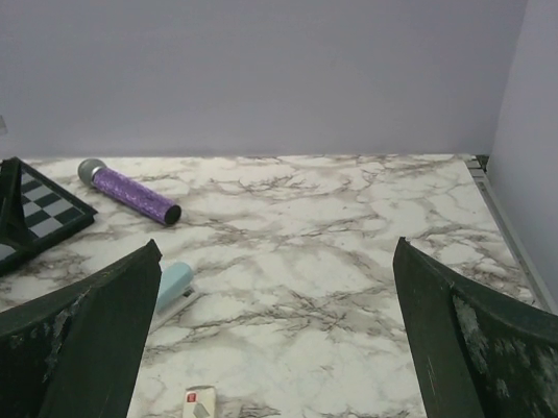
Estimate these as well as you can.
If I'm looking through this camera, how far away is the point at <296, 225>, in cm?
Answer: about 62.8 cm
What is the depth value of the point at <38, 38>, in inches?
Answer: about 27.9 in
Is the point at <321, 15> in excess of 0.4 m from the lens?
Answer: yes
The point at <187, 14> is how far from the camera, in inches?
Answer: about 26.0 in
